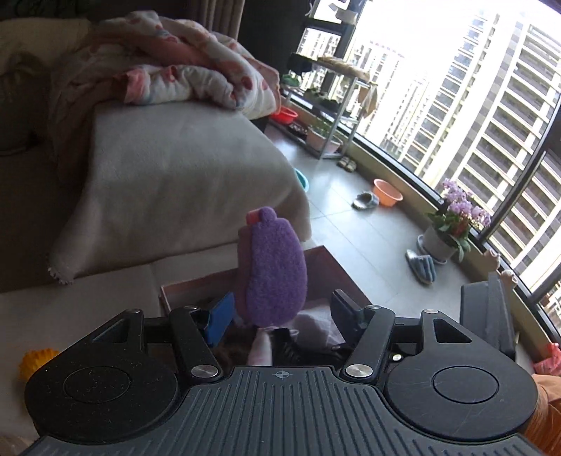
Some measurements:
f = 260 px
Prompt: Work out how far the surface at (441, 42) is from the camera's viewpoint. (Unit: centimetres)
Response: Approximately 137.6 cm.

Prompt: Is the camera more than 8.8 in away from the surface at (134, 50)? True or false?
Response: True.

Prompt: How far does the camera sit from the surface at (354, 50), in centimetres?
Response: Approximately 197.6 cm.

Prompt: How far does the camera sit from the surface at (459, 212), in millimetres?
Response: Approximately 1335 mm.

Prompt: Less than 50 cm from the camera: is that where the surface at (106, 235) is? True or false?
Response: True.

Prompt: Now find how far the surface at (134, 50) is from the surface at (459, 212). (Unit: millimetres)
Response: Approximately 1692 mm.

